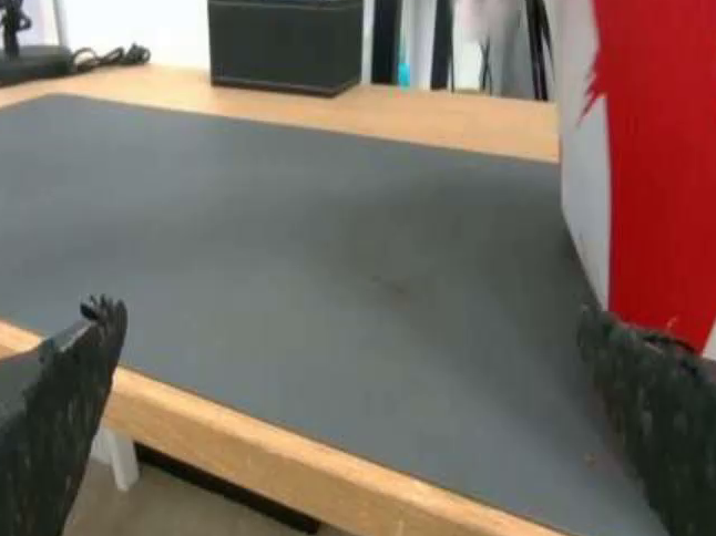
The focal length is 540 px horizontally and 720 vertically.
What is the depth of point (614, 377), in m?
0.109
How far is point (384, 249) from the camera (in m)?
0.386
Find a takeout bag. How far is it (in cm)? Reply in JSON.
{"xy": [693, 28], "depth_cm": 17.6}
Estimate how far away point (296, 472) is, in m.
0.248
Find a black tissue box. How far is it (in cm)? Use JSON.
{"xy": [294, 44], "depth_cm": 75.4}
